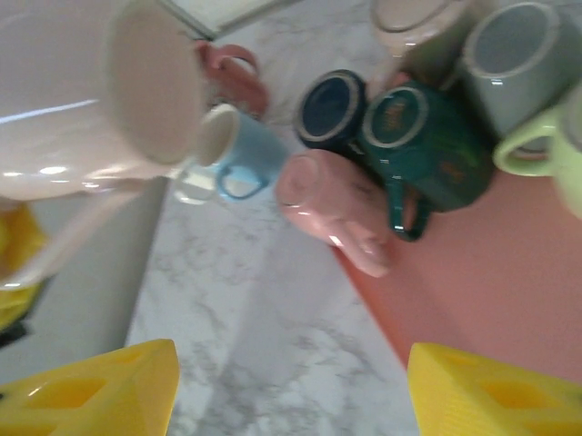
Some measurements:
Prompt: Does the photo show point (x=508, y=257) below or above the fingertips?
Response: Above

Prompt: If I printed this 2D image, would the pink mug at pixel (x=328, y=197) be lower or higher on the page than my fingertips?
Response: Higher

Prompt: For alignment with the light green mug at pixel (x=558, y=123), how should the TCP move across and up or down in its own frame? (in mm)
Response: Right: 146 millimetres; up: 39 millimetres

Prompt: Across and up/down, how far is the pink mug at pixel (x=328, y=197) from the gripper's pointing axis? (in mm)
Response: Right: 28 millimetres; down: 32 millimetres

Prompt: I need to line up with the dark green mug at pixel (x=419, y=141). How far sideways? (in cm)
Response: Right: 8.5 centimetres

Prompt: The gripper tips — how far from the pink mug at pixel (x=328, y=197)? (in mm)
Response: About 207 millimetres

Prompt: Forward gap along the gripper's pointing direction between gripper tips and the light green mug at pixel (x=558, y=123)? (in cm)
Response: About 13.2 centimetres

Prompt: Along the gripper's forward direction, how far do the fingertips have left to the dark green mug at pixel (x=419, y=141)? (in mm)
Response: About 175 millimetres

